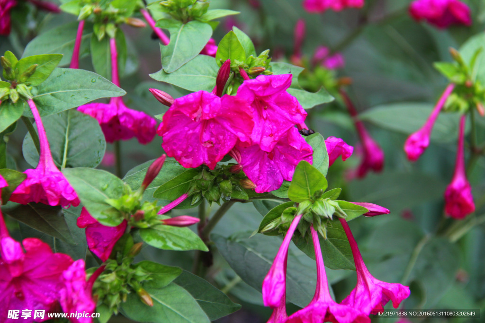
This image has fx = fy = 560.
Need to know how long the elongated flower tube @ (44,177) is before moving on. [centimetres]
3.5 centimetres
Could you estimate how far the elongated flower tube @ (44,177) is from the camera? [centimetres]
18.5 centimetres
